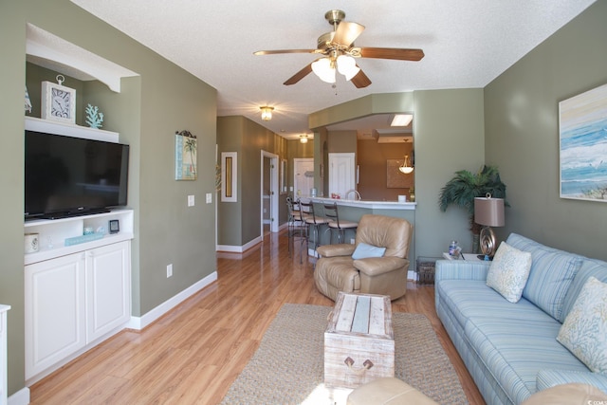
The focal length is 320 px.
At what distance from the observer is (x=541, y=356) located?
1.59m

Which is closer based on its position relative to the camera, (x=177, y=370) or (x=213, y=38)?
(x=177, y=370)

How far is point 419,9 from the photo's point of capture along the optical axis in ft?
7.57

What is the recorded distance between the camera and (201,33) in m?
2.70

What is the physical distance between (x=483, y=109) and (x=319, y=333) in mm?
3610

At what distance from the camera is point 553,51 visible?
2.73 m

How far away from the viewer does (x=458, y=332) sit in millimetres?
2309

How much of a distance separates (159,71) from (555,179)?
3.83 m

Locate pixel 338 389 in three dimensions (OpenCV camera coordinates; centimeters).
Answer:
(21, 114, 193)

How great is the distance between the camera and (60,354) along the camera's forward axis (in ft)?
7.32

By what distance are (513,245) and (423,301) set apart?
50.1 inches

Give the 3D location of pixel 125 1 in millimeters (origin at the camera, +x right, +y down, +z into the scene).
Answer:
(-1263, -1428, 2238)

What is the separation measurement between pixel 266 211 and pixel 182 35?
18.3 feet

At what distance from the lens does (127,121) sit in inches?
114

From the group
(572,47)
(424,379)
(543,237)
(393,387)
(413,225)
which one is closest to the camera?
(393,387)

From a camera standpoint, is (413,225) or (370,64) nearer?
(370,64)

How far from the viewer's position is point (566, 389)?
927mm

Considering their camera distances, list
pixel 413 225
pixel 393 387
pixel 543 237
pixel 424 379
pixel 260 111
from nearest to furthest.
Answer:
pixel 393 387
pixel 424 379
pixel 543 237
pixel 413 225
pixel 260 111

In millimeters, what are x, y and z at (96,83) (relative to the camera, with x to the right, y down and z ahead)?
(-1954, -1118, 2973)

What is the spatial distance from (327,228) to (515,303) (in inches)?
132

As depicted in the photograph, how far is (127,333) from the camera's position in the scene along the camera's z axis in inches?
113

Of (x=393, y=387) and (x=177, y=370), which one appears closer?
(x=393, y=387)

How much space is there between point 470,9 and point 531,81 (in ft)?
4.22
